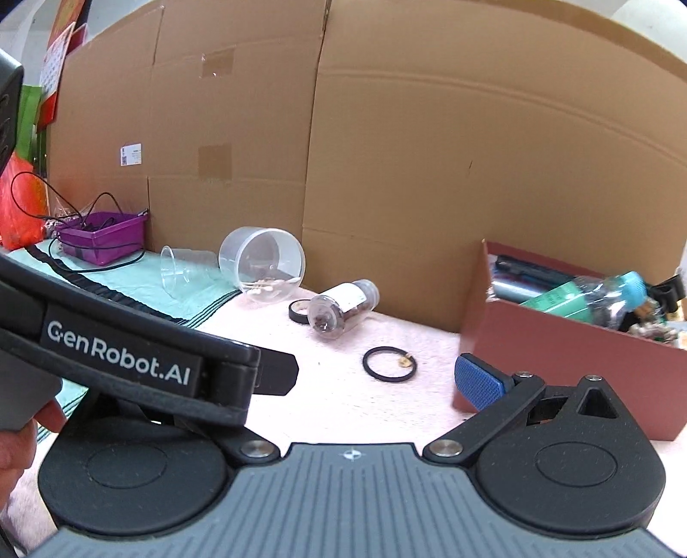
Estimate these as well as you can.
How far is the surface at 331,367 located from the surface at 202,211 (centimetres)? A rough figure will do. ~34 cm
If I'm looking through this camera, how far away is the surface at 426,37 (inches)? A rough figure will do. ~11 in
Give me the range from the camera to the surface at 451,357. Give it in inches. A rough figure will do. ~13 in
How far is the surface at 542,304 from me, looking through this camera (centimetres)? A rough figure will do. ~22 cm
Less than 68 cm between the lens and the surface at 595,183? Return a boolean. true
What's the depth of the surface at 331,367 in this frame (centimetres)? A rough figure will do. ~29 cm
